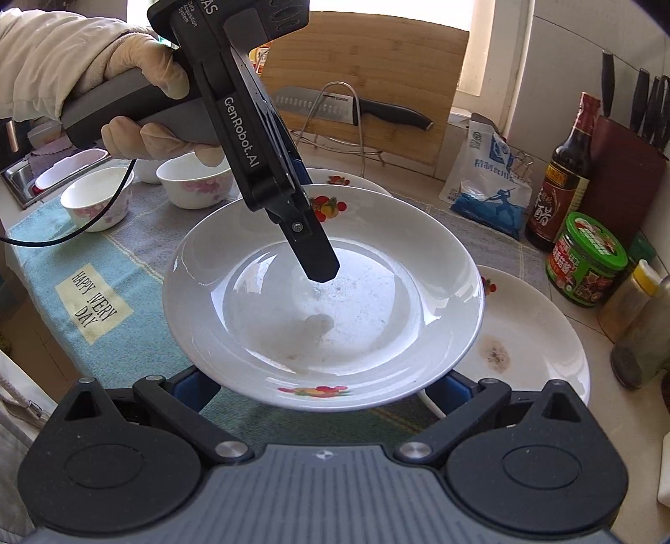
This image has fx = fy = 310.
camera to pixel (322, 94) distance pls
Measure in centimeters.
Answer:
The depth is 45.5 cm.
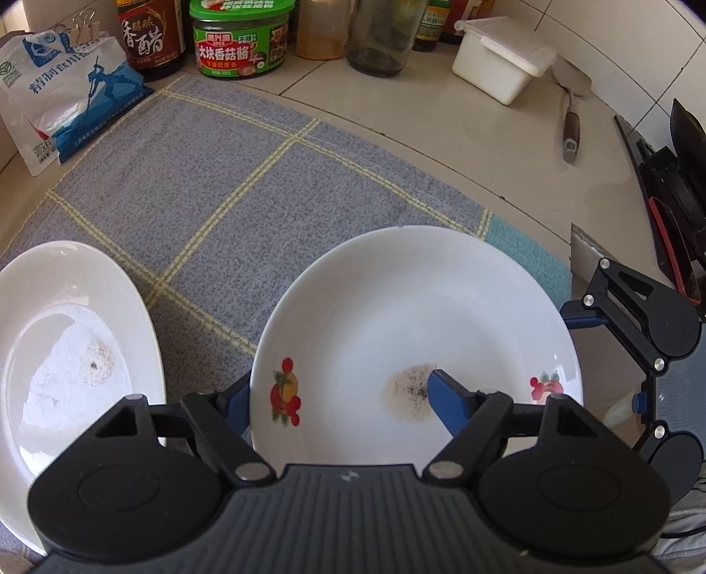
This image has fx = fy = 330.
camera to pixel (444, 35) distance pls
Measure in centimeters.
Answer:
The depth is 36.1 cm.
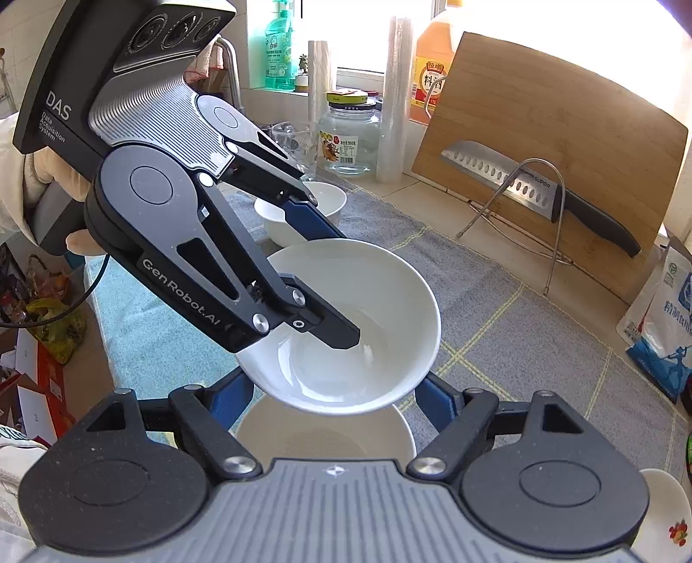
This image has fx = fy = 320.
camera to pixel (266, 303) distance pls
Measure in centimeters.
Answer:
The depth is 12.3 cm.
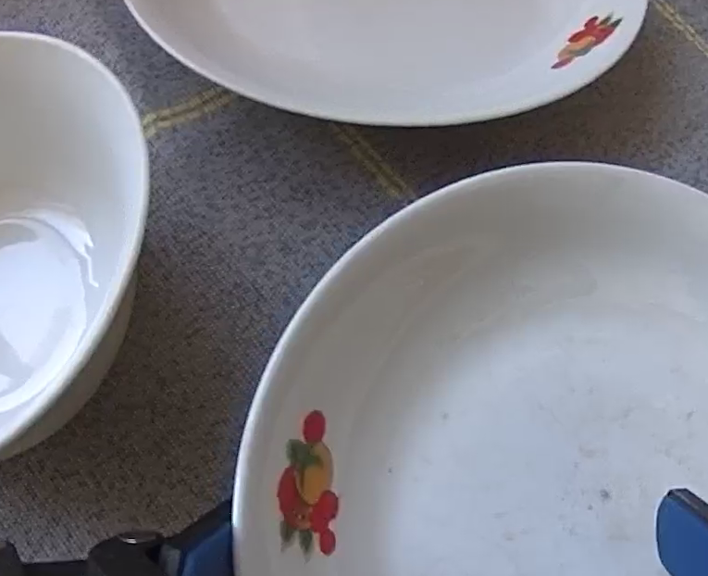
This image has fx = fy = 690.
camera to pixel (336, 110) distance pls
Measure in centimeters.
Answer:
The depth is 17.3 cm.
